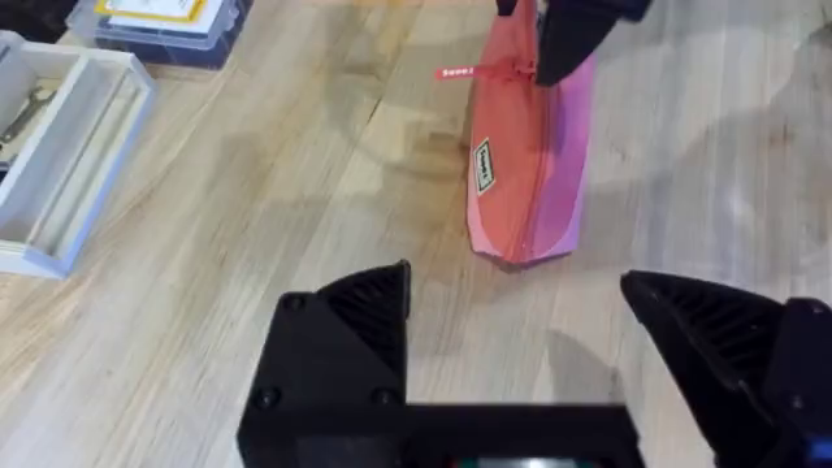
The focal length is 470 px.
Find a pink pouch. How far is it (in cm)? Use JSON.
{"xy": [529, 129], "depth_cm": 29.8}
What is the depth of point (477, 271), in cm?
34.5
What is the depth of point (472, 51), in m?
0.440
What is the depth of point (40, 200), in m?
0.351
